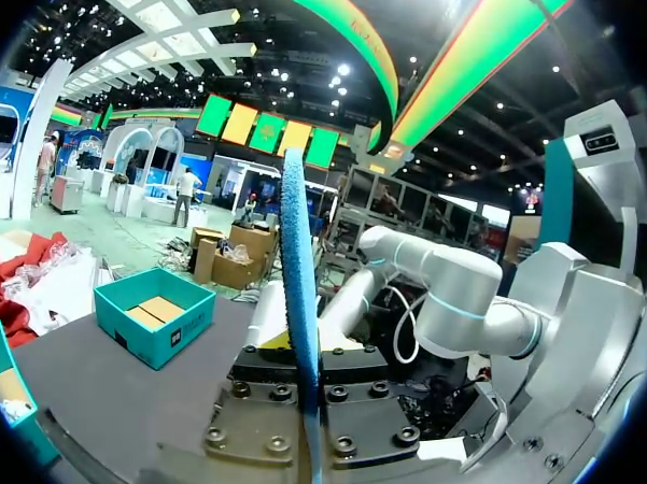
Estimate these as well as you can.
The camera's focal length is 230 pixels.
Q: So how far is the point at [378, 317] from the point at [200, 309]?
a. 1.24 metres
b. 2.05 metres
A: b
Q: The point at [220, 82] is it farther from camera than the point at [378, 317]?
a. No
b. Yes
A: b
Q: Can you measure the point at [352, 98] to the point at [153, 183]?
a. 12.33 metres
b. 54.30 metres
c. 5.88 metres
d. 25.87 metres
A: c
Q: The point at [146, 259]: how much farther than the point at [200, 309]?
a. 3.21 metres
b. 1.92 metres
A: b
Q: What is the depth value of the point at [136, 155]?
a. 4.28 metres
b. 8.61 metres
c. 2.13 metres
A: a
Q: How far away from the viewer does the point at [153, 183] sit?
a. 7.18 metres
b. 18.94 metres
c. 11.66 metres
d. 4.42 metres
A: d
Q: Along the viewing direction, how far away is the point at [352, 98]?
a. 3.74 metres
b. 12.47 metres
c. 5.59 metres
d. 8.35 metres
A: c
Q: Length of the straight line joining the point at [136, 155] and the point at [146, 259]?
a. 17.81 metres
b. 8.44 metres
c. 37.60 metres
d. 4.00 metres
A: d
